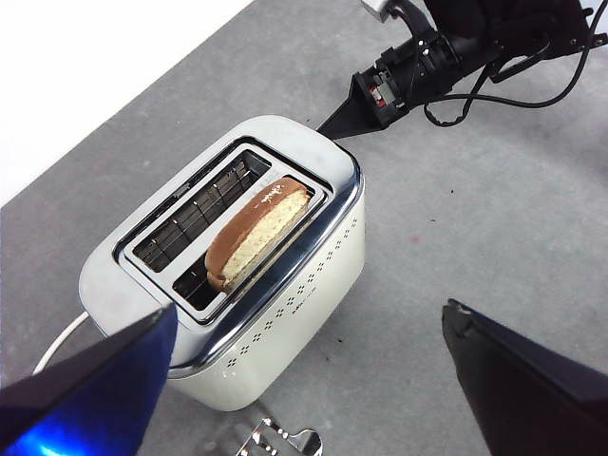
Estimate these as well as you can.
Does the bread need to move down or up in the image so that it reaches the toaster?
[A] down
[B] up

A

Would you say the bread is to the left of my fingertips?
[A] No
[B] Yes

B

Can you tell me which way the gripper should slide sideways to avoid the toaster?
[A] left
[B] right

B

